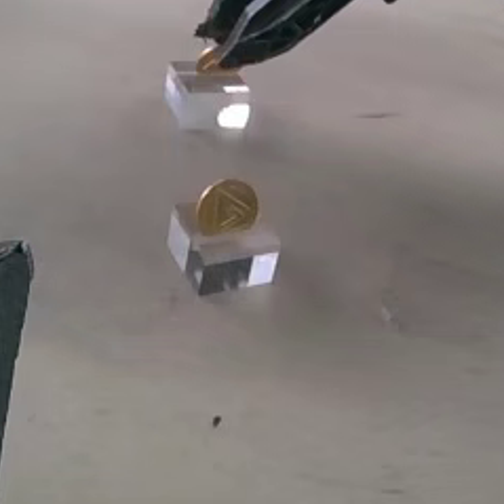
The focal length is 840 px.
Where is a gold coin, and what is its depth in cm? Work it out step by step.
Position in the image: (230, 207)
Opposite edges: (197, 207), (258, 207)
Span in pixels = 258 - 197 = 61 px
Physical span ~ 2.1 cm
Depth = focal length * physical span / span in pixels = 840 * 2.1 / 61 = 28.9 cm
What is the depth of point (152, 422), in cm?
22.3
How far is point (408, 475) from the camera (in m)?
0.223
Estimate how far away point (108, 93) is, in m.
0.363
